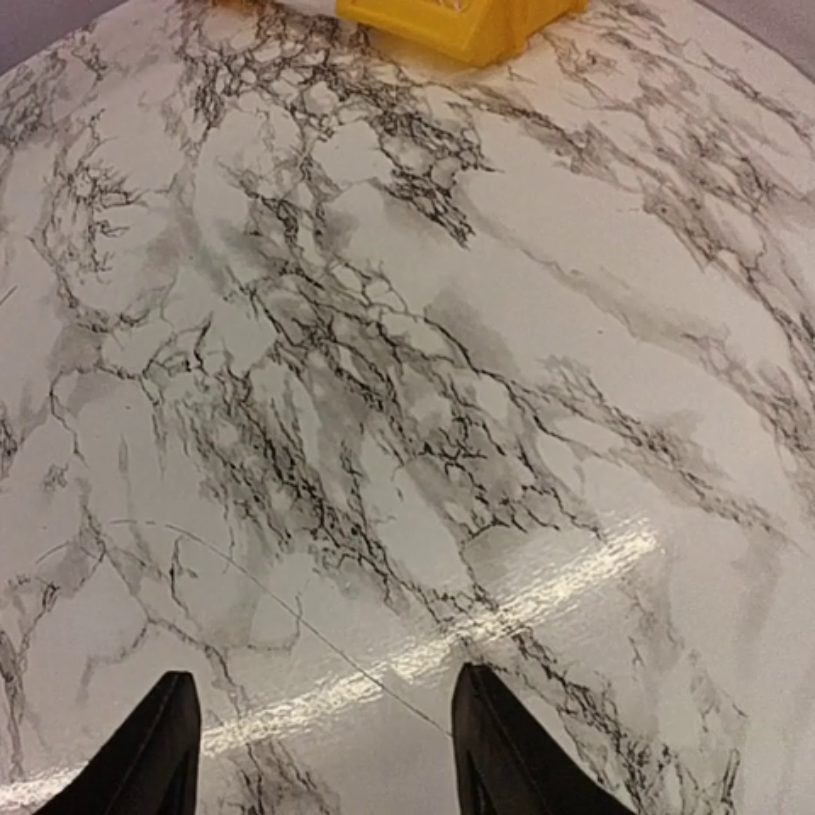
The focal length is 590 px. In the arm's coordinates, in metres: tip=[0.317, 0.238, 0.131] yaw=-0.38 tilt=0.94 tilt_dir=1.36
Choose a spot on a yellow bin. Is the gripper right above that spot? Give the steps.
Yellow bin: pixel (477, 33)
Where the gripper would land: (397, 686)
Error right in the picture ≈ 0.079 m
Error up in the picture ≈ 0.332 m
Picture right, in the arm's axes = (cos(yaw), sin(yaw)) = (cos(-0.38), sin(-0.38)) = (0.929, -0.371)
Picture up, in the arm's axes = (-sin(yaw), cos(yaw)) = (0.371, 0.929)
Move = error right * picture right + error up * picture up = 0.079 * (0.929, -0.371) + 0.332 * (0.371, 0.929) = (0.197, 0.279) m
Goal = tip + move = (0.317, 0.238) + (0.197, 0.279) = (0.514, 0.517) m
Length of the move = sqrt(0.197^2 + 0.279^2) = 0.342 m
Lined up (within 0.02 m)? 0.342 >= 0.02, so no
